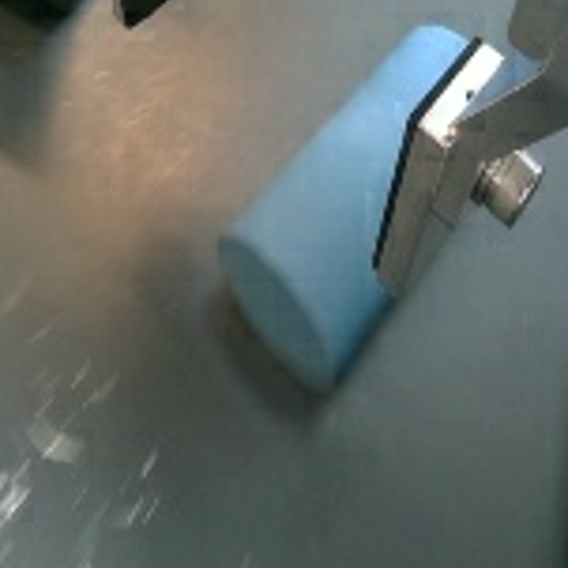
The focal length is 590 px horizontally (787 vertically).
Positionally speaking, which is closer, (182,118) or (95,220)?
(95,220)

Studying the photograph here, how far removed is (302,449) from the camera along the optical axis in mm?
166

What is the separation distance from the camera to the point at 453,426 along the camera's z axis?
0.175 m

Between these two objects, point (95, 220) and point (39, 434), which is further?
point (95, 220)

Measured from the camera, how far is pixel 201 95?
210 millimetres

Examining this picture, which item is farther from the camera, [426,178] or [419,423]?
[419,423]

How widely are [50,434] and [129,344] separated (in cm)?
2.8

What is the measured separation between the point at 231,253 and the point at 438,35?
0.094 meters

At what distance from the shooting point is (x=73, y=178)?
187 millimetres

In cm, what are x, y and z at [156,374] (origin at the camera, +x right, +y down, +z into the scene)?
(-3.6, 1.9, 16.7)

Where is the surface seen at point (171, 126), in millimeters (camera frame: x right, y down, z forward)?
(-40, -42, 202)

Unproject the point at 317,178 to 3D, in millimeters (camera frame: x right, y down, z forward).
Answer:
(9, -22, 166)

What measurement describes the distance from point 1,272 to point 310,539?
10.6cm

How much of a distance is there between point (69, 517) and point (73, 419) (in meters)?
0.019

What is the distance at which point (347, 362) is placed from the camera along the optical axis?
0.164 m

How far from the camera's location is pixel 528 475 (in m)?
0.173

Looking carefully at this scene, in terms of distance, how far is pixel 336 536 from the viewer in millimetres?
158

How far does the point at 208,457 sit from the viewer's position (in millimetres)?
160

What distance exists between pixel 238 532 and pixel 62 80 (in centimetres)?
13.2

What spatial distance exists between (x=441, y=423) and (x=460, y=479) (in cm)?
1.2

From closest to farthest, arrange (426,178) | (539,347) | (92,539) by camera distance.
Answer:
(426,178) < (92,539) < (539,347)

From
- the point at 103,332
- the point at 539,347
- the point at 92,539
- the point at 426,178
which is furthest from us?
the point at 539,347

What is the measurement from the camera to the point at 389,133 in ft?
0.576
